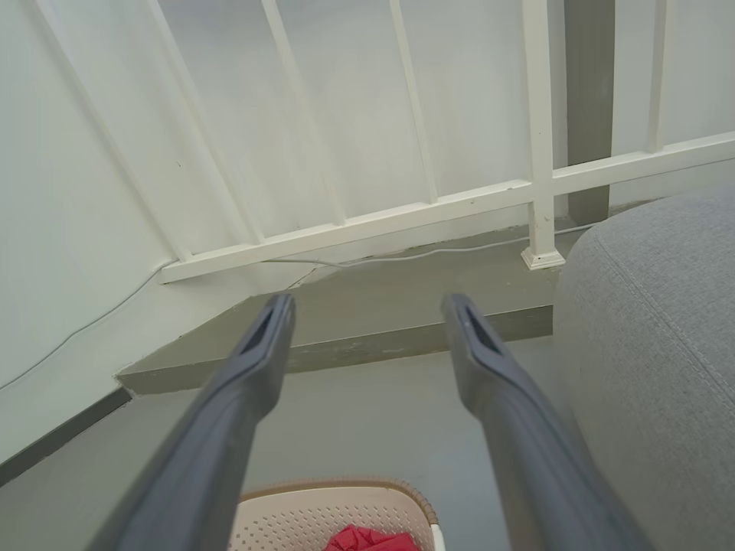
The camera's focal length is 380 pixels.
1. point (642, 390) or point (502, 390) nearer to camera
Point (502, 390)
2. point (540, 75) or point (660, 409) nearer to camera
Point (660, 409)
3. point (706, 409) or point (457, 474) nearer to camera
Point (706, 409)
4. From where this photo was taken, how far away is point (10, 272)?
Roughly 69.4 cm
